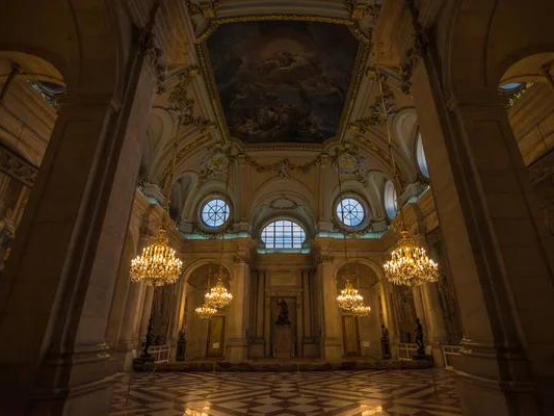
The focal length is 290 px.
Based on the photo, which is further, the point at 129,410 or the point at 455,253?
the point at 129,410

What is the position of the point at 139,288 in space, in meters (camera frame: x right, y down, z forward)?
(-5.64, 3.32, 11.96)

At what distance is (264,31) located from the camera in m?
9.63

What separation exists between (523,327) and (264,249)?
697 inches

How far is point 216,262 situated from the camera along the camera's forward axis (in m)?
17.5

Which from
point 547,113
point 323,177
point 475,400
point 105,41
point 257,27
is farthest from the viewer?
point 323,177

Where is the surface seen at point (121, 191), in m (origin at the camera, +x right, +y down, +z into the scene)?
(-2.18, -0.23, 4.07)

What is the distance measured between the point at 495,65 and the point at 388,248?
44.0ft

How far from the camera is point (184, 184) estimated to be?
1728 centimetres

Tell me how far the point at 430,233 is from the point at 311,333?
1055cm

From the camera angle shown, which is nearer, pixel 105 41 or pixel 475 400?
pixel 475 400

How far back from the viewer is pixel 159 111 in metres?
11.5

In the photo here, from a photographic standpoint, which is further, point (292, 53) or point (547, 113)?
point (292, 53)

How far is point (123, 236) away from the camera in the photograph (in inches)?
162

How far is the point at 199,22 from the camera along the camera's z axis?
8905mm

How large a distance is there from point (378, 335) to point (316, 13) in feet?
55.2

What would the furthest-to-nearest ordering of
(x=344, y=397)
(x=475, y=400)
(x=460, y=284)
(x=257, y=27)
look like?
(x=257, y=27) → (x=344, y=397) → (x=460, y=284) → (x=475, y=400)

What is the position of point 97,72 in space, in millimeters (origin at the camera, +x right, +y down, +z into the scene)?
(-2685, -2029, 4356)

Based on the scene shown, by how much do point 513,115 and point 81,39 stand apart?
9823mm

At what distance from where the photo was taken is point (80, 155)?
385 cm

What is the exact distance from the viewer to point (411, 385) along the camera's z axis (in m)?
6.99

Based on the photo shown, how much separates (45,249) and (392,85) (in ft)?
37.2

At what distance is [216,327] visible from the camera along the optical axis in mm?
18302
